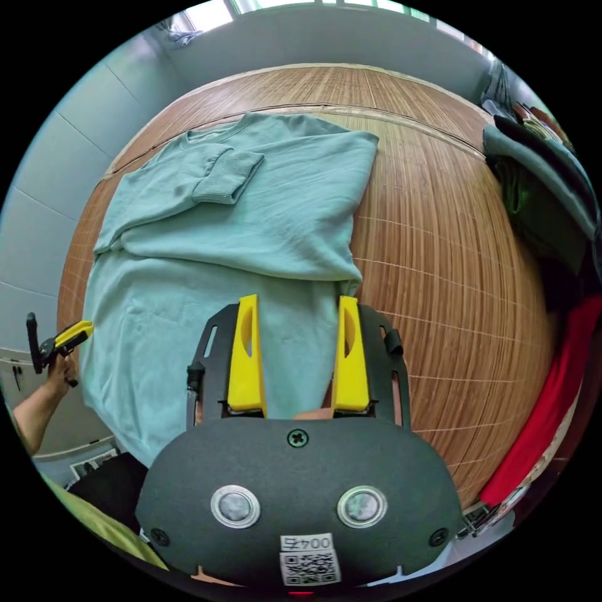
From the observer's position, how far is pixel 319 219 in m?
0.168

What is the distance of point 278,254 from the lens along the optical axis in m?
0.171

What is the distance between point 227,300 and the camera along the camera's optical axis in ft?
0.606

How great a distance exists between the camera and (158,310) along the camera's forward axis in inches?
7.64

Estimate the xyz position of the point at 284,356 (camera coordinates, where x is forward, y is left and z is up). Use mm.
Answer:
(171, 17, -50)

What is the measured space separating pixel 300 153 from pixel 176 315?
0.913 ft

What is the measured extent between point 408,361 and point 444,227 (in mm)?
177

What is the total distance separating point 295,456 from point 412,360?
6.59 inches

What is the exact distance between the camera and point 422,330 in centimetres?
16.0

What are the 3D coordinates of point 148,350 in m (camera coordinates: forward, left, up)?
(0.190, 0.222, -0.064)

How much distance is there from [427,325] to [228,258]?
22.8 cm

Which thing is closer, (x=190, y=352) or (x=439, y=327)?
(x=439, y=327)

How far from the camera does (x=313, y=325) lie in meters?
0.167

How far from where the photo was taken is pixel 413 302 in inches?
6.49

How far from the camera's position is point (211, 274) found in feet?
0.624

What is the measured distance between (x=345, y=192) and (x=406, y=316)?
5.88 inches

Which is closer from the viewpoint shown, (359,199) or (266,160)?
(359,199)

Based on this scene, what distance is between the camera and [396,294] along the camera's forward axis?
0.553ft

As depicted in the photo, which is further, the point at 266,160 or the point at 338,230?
the point at 266,160

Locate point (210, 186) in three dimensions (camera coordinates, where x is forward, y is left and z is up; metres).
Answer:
(0.183, 0.122, 0.159)

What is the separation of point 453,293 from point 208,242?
30.0cm
